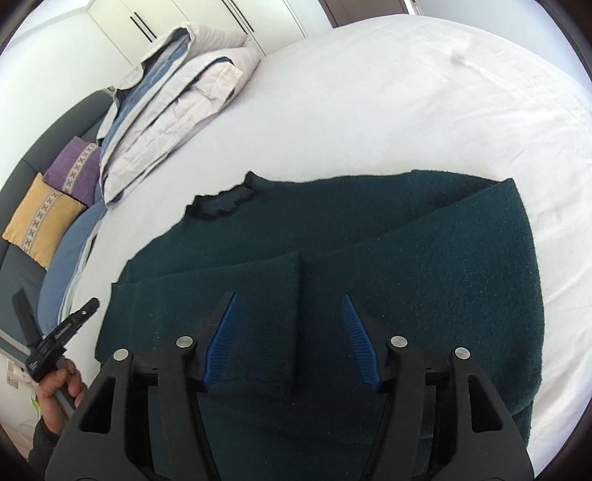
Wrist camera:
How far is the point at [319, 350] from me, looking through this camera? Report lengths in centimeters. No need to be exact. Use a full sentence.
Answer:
The point at [319, 350] appears at a camera distance of 13 cm.
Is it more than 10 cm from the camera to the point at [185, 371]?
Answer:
Nope
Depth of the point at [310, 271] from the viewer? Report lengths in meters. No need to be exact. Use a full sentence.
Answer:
The point at [310, 271] sits 0.16 m from the camera.
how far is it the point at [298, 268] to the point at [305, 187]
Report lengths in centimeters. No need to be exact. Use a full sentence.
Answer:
Taking depth into account, the point at [298, 268] and the point at [305, 187] are 9 cm apart.
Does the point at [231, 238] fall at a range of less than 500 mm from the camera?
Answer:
Yep
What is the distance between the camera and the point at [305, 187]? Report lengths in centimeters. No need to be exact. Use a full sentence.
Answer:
In this image, the depth of the point at [305, 187] is roughly 22 cm.
